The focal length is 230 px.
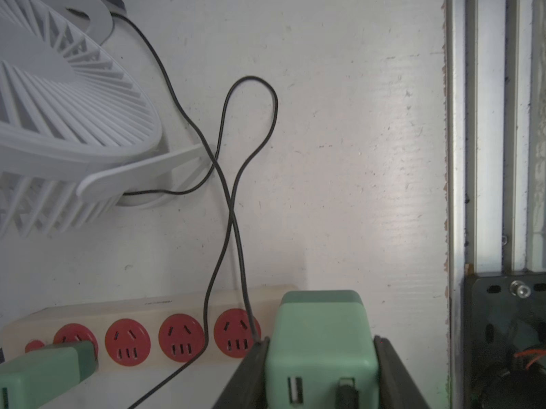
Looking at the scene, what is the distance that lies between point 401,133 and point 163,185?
20.2 cm

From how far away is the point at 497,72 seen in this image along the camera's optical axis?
16.1cm

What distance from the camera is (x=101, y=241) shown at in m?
0.22

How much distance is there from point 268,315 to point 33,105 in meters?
0.17

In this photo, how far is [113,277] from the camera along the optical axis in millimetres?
224

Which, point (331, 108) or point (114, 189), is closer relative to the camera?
point (114, 189)

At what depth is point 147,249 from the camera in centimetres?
21.7

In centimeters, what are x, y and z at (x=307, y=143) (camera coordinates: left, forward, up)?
(-3.0, 18.8, 4.6)

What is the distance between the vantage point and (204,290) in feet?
0.69

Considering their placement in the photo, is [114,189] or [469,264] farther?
[469,264]

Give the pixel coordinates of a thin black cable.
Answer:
[231,207]

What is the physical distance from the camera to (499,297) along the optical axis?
157 millimetres

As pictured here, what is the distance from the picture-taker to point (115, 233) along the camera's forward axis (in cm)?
22.1

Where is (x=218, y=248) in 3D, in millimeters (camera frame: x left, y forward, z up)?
(46, 206, -37)

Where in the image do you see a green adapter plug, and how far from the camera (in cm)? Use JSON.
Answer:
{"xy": [319, 329], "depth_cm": 8.2}

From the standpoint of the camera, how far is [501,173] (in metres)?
0.16

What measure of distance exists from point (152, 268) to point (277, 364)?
0.599 feet

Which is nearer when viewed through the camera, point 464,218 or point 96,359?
point 464,218

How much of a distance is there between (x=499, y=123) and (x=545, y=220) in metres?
0.08

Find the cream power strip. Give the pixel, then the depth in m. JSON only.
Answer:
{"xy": [152, 311], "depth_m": 0.188}
